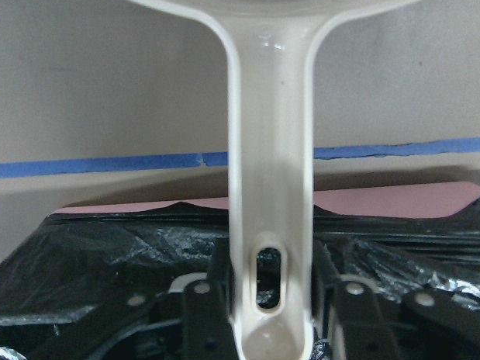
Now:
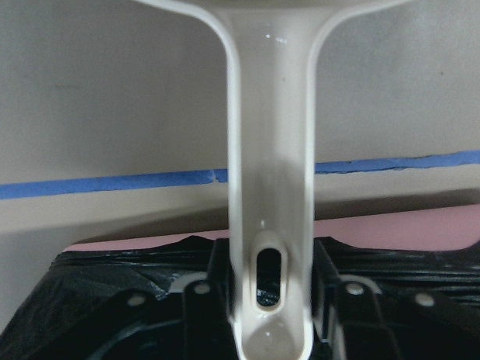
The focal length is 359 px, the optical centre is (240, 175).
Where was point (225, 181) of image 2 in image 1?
[213, 166]
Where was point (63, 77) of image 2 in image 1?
[57, 60]
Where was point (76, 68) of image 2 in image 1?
[70, 51]
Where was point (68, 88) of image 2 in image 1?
[62, 70]
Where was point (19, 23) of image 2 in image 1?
[16, 7]
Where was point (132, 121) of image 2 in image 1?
[123, 103]
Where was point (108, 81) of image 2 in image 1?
[101, 64]
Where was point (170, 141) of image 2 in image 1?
[159, 124]
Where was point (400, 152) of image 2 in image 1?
[381, 139]
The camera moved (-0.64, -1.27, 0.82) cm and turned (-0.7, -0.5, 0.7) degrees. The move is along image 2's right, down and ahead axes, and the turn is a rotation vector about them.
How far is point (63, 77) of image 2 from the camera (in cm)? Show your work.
In image 1: (57, 60)
Lens distortion: small
With the camera's turn undone = (57, 60) rotated by (0.7, 0.5, -0.7) degrees = (59, 58)
Shift in y = 58 − 77 = -19 px
Pixels from centre = 58 − 175 = -117 px
Depth = (focal length × move down − pixels from centre × move ahead) / shift = (359 × (-1.27) − (-117) × 0.82) / (-19) = (-455.93 − (-95.94)) / (-19) = -359.99 / (-19) = 18.9 cm
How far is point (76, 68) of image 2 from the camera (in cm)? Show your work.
In image 1: (70, 51)
Lens distortion: small
With the camera's turn undone = (70, 51) rotated by (0.7, 0.5, -0.7) degrees = (72, 49)
Shift in y = 49 − 68 = -19 px
Pixels from centre = 49 − 175 = -126 px
Depth = (focal length × move down − pixels from centre × move ahead) / shift = (359 × (-1.27) − (-126) × 0.82) / (-19) = (-455.93 − (-103.32)) / (-19) = -352.61 / (-19) = 18.6 cm
